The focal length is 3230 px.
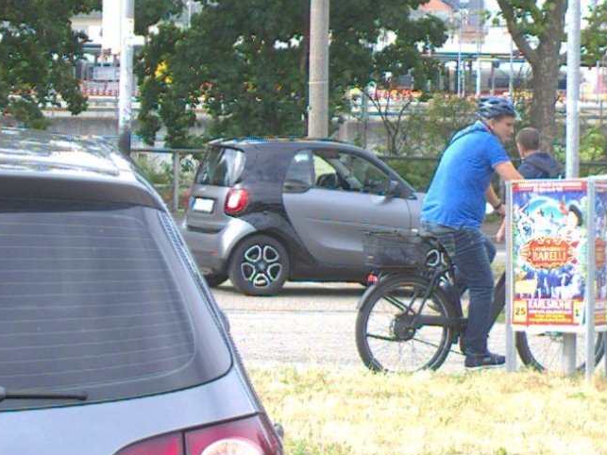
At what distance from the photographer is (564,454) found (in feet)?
47.8

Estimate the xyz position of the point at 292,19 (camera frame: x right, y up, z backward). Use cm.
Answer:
(-17, 299, -4683)

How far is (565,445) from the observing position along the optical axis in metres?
15.1

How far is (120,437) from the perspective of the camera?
18.1 feet

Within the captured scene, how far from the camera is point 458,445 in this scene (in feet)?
48.6

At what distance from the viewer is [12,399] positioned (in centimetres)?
646

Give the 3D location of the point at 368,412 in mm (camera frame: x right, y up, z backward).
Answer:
(332, -935, -16432)

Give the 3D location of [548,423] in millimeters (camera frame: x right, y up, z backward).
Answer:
(1222, -972, -16162)

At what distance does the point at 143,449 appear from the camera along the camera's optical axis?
5.52m

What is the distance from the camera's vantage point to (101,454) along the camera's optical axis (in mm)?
5455

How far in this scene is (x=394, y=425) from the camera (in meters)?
15.8

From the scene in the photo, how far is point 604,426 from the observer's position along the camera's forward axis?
16192mm
